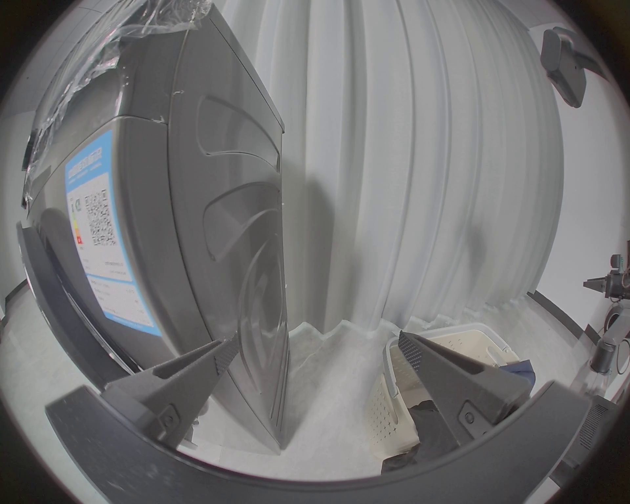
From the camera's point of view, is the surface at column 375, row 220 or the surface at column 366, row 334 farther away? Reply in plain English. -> The surface at column 366, row 334 sits farther back.
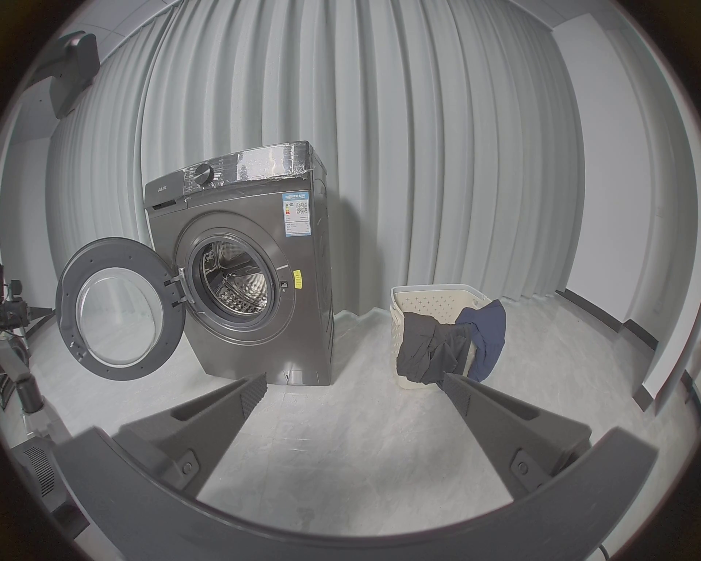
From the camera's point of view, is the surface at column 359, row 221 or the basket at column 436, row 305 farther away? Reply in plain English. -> The surface at column 359, row 221 sits farther back.
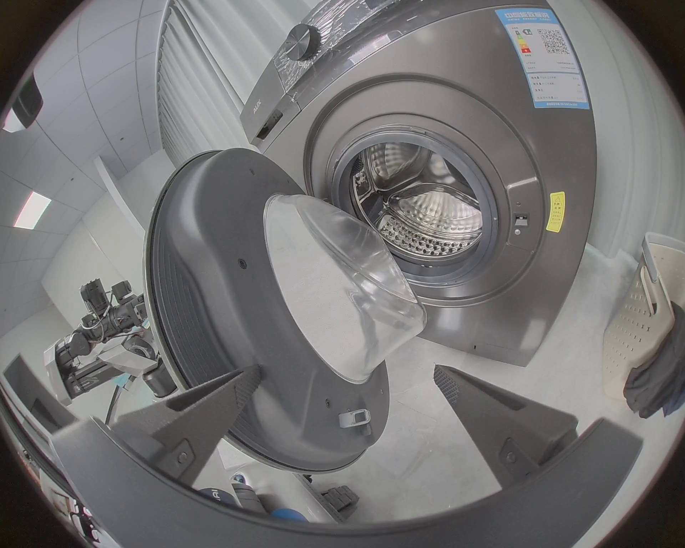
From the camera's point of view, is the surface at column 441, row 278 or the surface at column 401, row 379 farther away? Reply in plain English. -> The surface at column 401, row 379 sits farther back.
